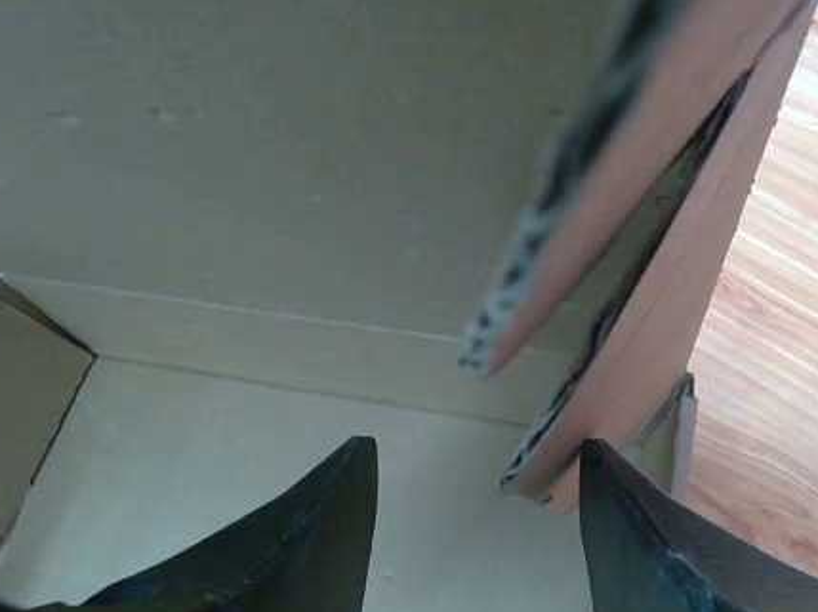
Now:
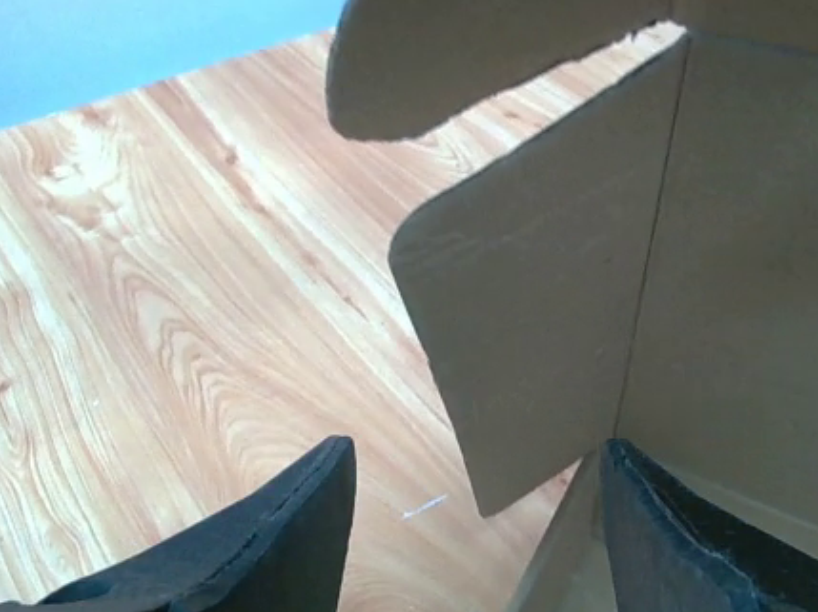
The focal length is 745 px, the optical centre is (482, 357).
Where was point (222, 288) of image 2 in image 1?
out of view
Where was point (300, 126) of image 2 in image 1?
out of view
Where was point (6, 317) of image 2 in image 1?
out of view
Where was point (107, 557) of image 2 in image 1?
out of view
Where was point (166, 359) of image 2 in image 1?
out of view
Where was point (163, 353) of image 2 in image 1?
out of view
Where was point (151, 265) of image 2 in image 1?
out of view
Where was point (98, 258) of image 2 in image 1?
out of view
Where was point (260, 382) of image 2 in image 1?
out of view
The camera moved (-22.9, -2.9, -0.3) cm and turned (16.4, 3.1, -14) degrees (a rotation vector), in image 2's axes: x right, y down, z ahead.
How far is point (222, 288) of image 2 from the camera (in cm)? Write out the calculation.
Match in image 1: out of view, so can't triangulate
Estimated depth ≈ 39.4 cm
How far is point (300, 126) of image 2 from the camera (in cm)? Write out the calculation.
Match in image 1: out of view, so can't triangulate
Estimated depth ≈ 49.4 cm
